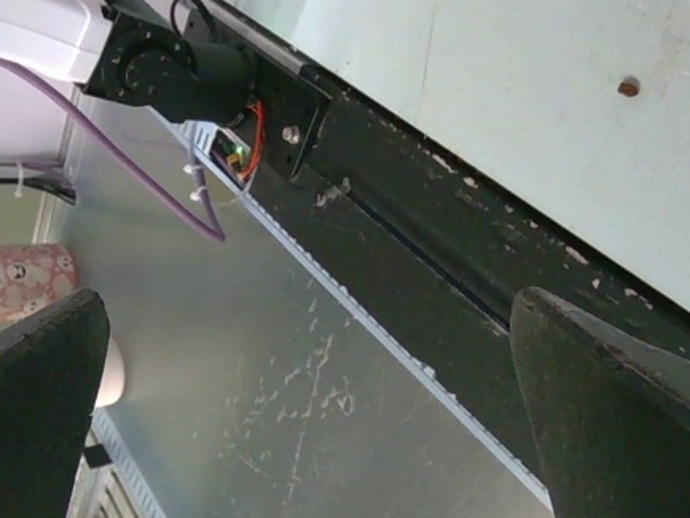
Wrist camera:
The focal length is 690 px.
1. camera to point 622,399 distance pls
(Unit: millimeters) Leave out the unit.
98
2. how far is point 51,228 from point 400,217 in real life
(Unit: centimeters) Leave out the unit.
57.5
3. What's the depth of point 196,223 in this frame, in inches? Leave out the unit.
23.6
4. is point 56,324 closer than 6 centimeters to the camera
No.
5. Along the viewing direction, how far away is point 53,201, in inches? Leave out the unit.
33.5
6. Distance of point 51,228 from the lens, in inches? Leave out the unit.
33.6
